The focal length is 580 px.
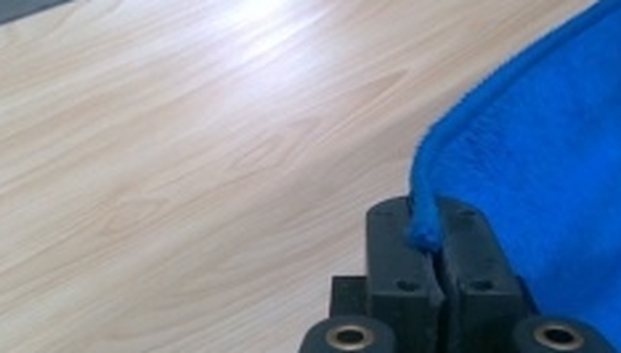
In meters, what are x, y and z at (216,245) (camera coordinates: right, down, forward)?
(-0.045, 0.034, 0.281)

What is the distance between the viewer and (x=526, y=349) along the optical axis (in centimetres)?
6.5

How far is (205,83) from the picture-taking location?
357mm

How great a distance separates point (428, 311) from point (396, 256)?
0.53 inches

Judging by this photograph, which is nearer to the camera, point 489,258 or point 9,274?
point 489,258

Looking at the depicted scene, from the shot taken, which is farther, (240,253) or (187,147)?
(187,147)

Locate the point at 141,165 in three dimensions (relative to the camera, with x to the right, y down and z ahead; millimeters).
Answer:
(-88, -5, 314)

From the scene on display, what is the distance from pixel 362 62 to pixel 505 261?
0.304 metres

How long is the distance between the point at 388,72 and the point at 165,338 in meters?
0.212

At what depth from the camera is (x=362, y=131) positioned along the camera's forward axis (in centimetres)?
33.4

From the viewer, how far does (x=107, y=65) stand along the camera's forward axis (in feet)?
1.204

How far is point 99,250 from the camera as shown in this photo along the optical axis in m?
0.279

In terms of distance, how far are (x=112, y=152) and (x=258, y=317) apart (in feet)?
0.419

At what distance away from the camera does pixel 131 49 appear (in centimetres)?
37.8

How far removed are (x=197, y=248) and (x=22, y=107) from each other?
0.470 ft

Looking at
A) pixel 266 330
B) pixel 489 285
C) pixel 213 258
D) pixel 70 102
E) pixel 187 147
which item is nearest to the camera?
pixel 489 285

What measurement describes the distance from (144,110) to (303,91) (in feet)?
0.303

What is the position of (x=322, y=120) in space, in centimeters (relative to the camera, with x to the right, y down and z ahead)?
(0.8, -3.2, 33.9)

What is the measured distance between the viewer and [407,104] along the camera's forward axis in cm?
35.0

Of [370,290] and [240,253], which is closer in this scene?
[370,290]

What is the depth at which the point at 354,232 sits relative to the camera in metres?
0.288

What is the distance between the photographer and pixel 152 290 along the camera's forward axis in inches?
10.44

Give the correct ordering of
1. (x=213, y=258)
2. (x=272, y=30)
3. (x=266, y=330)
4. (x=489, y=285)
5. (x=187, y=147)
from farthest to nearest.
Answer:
(x=272, y=30)
(x=187, y=147)
(x=213, y=258)
(x=266, y=330)
(x=489, y=285)
